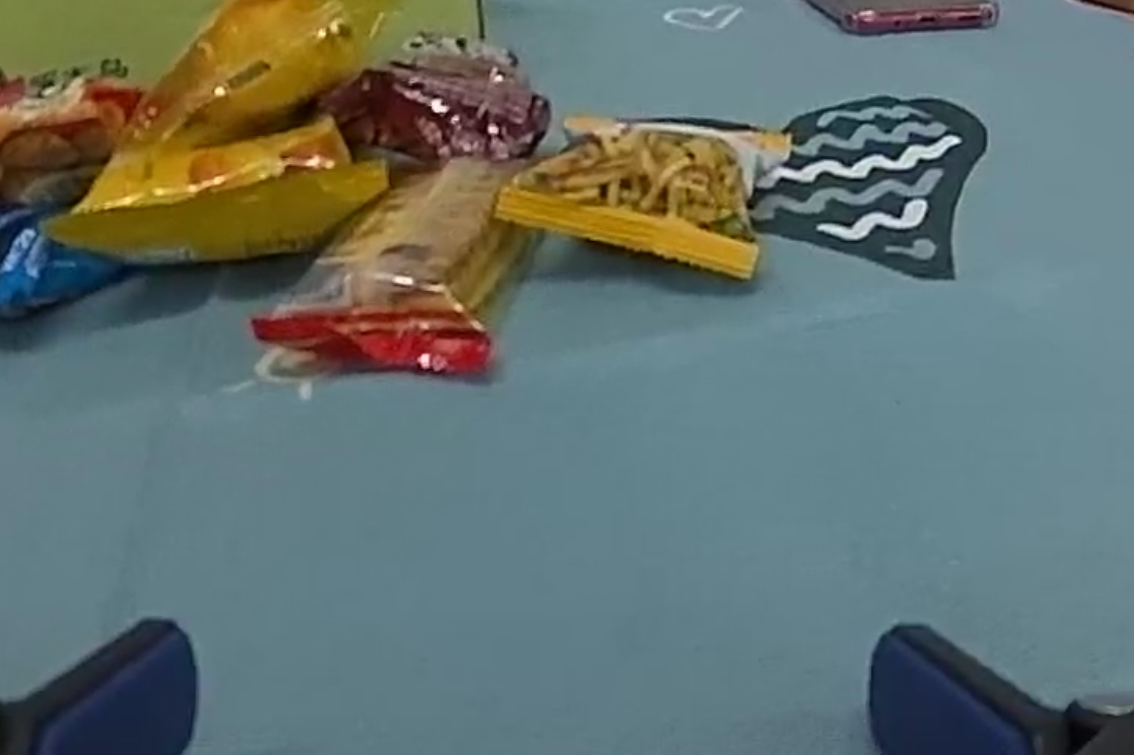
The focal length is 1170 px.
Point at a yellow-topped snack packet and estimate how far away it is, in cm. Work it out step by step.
Position in the image: (667, 193)
Edge pixels: (541, 159), (749, 209)
Apparent span = √((749 - 541)² + (209 - 159)²) = 214 px
Physical span ≈ 5.6 cm
Depth = focal length × physical span / apparent span = 1170 × 5.6 / 214 = 30.6 cm
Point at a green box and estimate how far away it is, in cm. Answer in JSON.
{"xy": [110, 3], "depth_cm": 45.7}
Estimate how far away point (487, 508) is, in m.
0.22
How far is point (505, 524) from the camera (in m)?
0.21
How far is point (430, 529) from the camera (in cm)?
21.5
